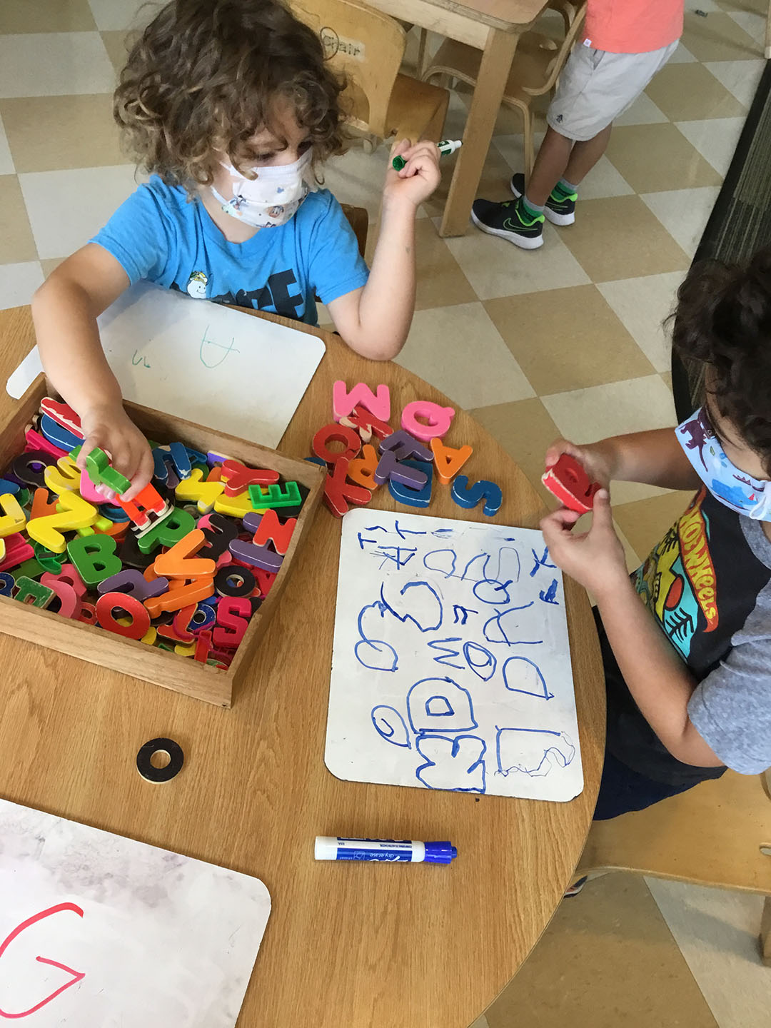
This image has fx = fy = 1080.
Query: how far behind the spot at pixel column 295, row 734, depth-wise, is the green marker at pixel column 440, row 146, in inches? Just the number.
Result: 12.1
Query: Distance of the black sneaker at pixel column 509, row 222 from the lens, in inches? Just the number.
Result: 91.4
Query: Please tell me the depth of the whiteboard with blue drawing at pixel column 450, row 660 as seen from the camera. Use inches. Just the number.
Result: 38.5
Query: Check whether the distance from the camera to the white face mask at pixel column 268, row 193 exceeds 70 inches.
Result: No
Query: Along the viewing direction, how far away is the white paper at pixel column 200, row 362, in inches? Just the number.
Result: 44.6
